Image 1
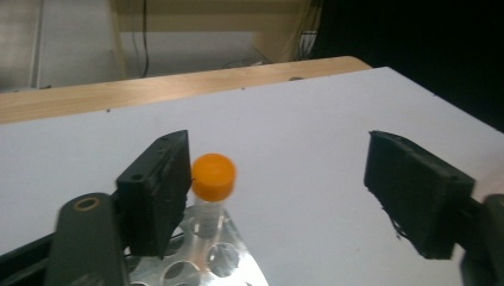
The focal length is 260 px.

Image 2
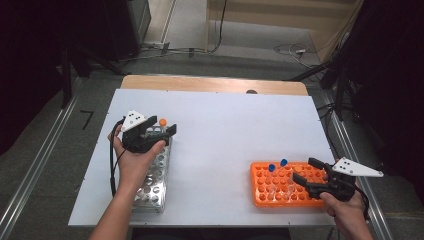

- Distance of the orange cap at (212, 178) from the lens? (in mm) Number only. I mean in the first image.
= 115
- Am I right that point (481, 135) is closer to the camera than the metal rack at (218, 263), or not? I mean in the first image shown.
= No
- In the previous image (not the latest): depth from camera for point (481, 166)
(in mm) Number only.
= 375
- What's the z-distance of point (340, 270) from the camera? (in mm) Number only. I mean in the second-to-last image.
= 225
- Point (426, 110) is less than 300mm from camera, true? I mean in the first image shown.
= No
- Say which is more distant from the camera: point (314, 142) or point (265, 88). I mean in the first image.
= point (265, 88)
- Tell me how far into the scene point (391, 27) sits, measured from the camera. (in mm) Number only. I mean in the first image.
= 1211
